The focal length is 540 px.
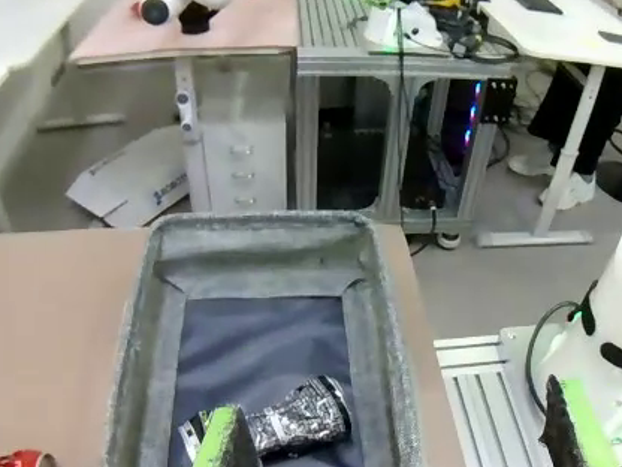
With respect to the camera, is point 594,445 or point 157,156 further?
point 157,156

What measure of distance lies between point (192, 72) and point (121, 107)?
4.446ft

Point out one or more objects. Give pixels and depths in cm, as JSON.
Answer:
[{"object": "black can", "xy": [275, 422], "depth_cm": 39.9}, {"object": "basket", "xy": [133, 346], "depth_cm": 42.2}]

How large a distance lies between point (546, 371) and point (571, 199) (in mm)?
1721

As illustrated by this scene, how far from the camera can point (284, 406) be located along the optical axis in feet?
1.359

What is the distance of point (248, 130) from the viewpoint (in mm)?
1664

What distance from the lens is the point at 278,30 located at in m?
1.380

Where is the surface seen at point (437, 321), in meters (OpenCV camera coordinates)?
(0.393, 0.273, 1.649)

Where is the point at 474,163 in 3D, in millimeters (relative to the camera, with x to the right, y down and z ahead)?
(503, -220, 1618)

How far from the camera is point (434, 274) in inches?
70.65

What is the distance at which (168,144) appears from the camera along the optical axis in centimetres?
223.9

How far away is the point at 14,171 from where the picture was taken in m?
2.224

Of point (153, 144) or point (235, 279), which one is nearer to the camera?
point (235, 279)

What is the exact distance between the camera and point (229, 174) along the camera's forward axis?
5.716 ft

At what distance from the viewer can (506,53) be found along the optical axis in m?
1.418

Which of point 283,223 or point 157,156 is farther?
point 157,156

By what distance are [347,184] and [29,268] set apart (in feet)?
4.641

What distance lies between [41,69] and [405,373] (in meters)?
2.808
